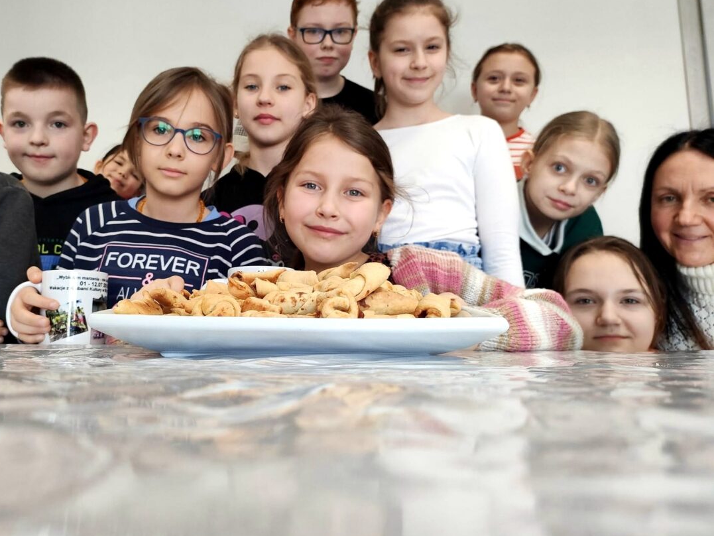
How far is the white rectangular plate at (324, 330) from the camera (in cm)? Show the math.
Edge pixels: (87, 324), (507, 330)
Actual span ≈ 27.8 cm
Span in pixels = √((507 - 87)² + (330 - 324)²) = 420 px
Focal length ≈ 680 px
Depth = focal length × actual span / span in pixels = 680 × 27.8 / 420 = 45.0 cm
